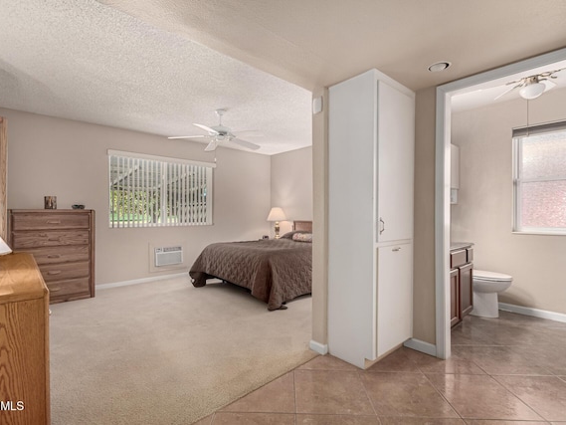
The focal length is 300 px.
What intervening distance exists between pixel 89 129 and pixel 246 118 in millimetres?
2363

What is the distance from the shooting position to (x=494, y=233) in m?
3.68

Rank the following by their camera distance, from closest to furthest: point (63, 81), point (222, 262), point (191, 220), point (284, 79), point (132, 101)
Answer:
1. point (284, 79)
2. point (63, 81)
3. point (132, 101)
4. point (222, 262)
5. point (191, 220)

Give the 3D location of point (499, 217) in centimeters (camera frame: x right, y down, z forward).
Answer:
(255, 6, 364)

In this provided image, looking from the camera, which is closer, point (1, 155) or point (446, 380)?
point (446, 380)

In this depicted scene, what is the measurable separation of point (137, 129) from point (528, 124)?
526 cm

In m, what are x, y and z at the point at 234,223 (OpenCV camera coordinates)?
(-1.02, 0.23, 6.23)

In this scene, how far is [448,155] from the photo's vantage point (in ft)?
8.03

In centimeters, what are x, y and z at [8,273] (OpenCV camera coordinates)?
(-145, 32, 153)

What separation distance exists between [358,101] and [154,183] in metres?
4.02

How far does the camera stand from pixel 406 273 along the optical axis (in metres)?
2.51

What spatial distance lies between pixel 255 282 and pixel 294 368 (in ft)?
5.17

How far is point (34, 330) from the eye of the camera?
44.1 inches

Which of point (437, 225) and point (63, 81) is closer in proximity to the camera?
point (437, 225)

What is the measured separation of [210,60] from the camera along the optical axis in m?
2.61

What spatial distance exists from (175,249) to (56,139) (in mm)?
2430

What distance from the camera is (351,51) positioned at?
1.88 metres

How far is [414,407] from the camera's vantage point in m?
1.81

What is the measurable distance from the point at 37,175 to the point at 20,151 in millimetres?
346

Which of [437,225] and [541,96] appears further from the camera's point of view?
[541,96]

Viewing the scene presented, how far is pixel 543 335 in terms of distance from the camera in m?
2.88

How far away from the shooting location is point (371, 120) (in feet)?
6.99

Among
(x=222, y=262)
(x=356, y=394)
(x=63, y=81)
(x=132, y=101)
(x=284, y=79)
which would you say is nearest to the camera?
(x=356, y=394)
